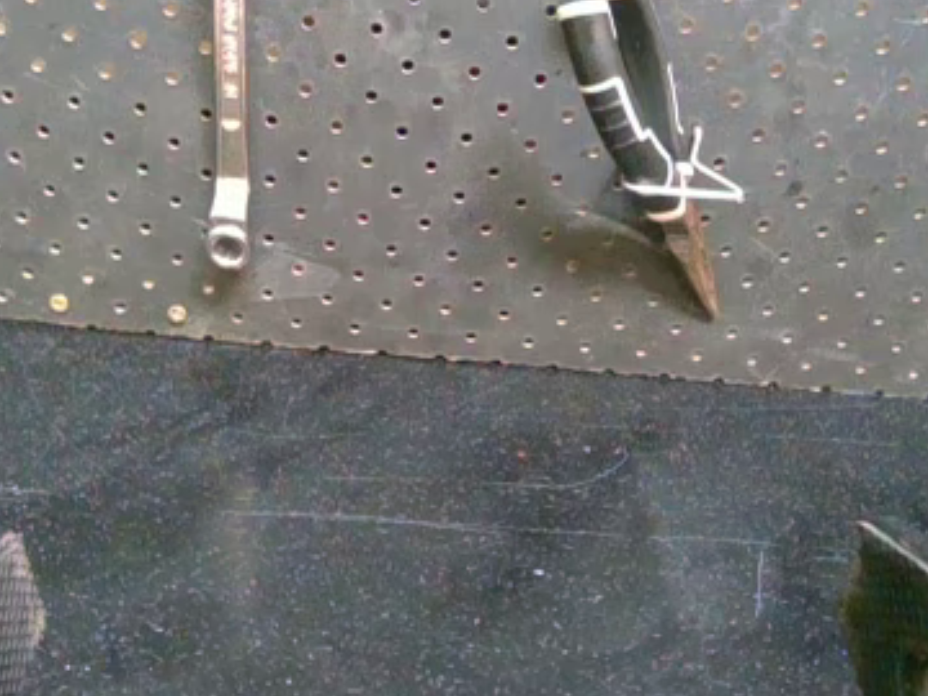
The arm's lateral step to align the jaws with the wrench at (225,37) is 87 millimetres left.
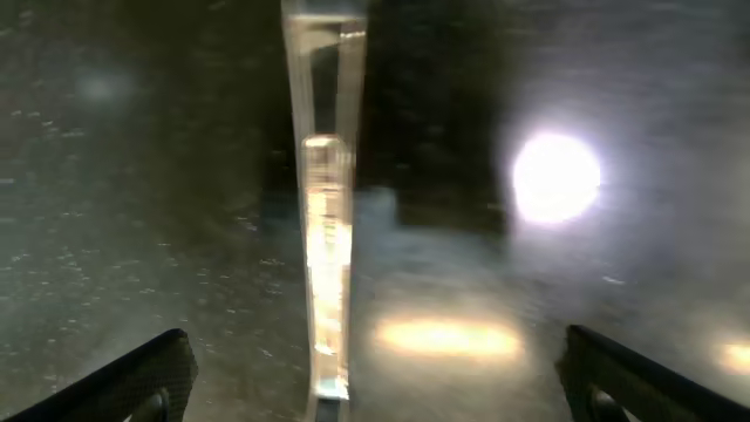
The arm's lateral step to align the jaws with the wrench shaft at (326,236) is 15 millimetres left.
